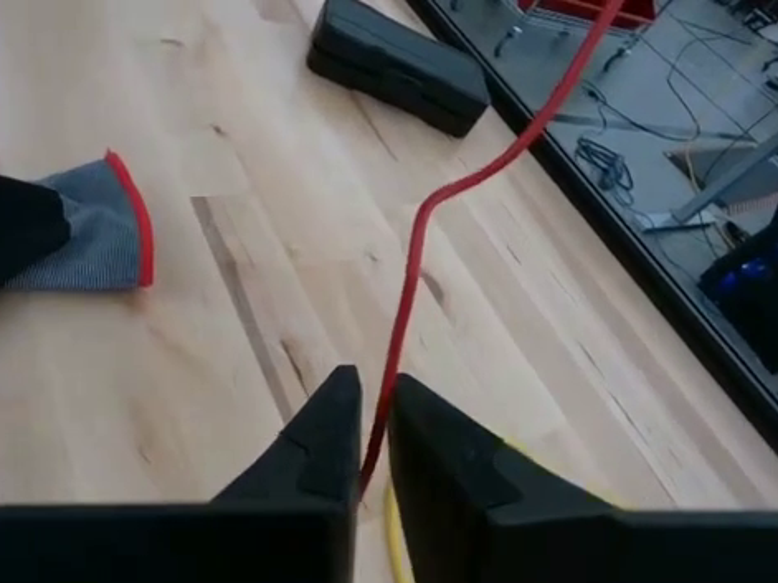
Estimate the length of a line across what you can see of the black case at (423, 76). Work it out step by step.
True size ~ 15.5 cm
Edge pixels: (316, 28), (486, 105)
Size in the image = sqrt((486 - 316)**2 + (105 - 28)**2) = 187 px
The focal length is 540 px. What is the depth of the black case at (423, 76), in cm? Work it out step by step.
Depth = focal length * true size / size in the image = 540 * 15.5 / 187 = 44.8 cm
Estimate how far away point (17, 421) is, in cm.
20.2
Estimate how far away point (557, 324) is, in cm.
37.4
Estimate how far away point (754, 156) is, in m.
2.278
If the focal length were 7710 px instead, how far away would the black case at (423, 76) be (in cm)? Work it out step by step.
Depth = focal length * true size / size in the image = 7710 * 15.5 / 187 = 639.1 cm
